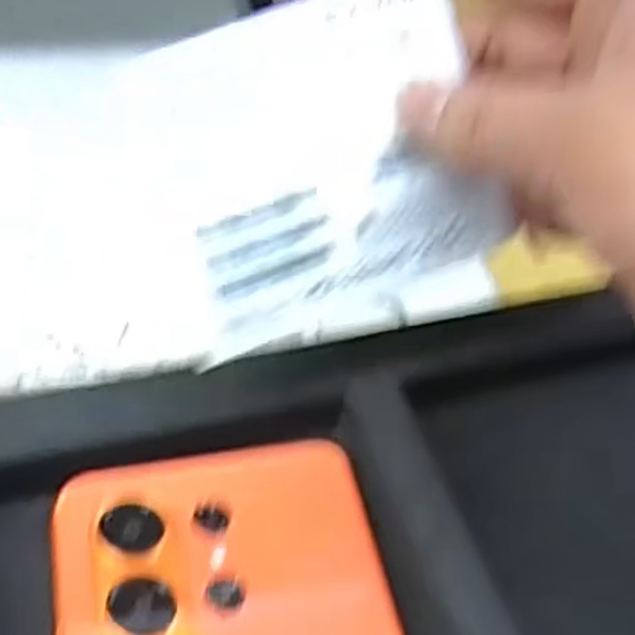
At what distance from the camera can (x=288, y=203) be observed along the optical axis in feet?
0.656

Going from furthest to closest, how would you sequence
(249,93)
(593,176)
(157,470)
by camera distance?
(157,470)
(249,93)
(593,176)

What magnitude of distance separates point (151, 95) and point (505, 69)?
0.284 feet

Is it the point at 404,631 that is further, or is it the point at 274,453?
the point at 274,453

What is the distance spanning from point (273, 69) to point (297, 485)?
0.104 m

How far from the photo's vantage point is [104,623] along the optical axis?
0.193 m

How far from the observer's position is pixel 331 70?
203 mm

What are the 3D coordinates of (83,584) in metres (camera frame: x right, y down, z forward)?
(-0.055, 0.063, 0.199)

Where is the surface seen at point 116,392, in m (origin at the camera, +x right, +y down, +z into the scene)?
(-0.052, 0.019, 0.220)

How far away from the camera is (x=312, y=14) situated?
0.660ft

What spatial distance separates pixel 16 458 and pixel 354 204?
103mm

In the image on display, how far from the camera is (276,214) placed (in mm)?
200

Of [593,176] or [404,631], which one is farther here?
[404,631]

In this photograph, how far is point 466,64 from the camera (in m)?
0.215

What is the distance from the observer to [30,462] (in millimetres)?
211

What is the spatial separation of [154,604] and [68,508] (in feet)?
0.109

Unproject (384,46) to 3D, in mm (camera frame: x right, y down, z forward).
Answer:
(16, -64, 206)

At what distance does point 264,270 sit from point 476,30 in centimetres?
7.9

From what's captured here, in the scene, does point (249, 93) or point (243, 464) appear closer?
point (249, 93)

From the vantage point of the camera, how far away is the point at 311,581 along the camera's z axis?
0.209 metres

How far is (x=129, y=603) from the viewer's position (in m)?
0.196

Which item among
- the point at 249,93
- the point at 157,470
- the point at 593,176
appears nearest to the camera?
the point at 593,176

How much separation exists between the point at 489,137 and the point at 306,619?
0.387ft
